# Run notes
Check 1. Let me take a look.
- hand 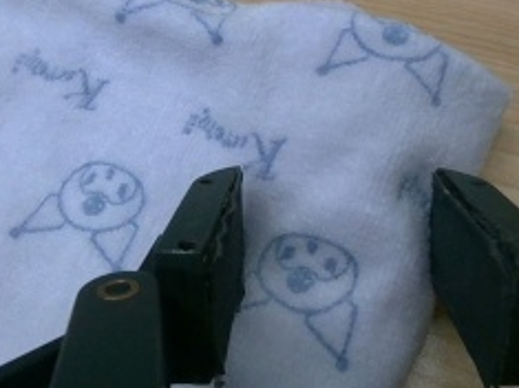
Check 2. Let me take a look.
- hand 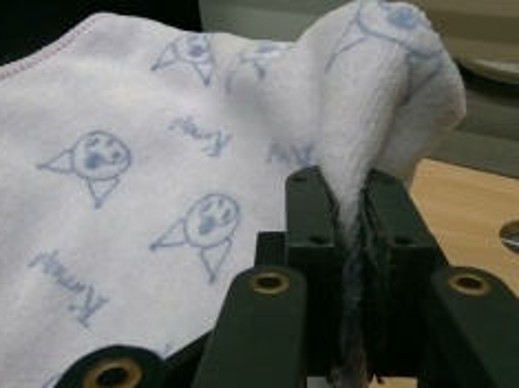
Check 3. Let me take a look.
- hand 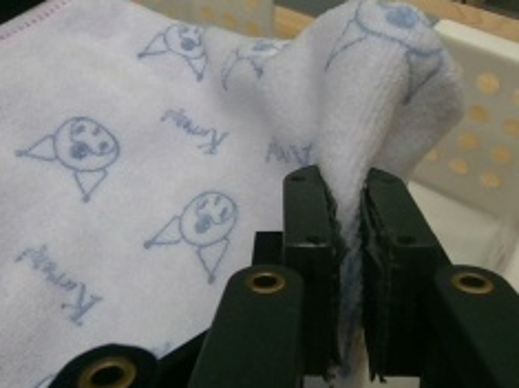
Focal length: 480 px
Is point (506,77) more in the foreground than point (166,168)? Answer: no
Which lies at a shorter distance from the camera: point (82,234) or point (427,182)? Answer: The closer one is point (82,234).
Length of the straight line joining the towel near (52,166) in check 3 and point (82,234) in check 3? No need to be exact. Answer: Close to 3 cm.
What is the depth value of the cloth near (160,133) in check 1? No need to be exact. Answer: 11 cm, roughly.
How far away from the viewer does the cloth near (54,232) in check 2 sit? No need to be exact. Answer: Around 13 cm.
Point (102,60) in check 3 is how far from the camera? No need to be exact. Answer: Point (102,60) in check 3 sits about 17 cm away.
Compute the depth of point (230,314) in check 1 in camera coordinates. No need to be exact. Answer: Its depth is about 8 cm.
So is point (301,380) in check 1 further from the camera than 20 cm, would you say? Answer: no
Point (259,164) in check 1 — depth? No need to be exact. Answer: 10 cm, roughly.
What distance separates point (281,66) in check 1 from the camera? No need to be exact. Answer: Close to 11 cm.
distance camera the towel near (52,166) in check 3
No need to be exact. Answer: Somewhere near 14 cm.
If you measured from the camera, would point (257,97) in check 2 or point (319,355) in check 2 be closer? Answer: Point (319,355) in check 2 is in front.
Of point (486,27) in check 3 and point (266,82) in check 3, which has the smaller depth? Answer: Point (266,82) in check 3 is closer to the camera.
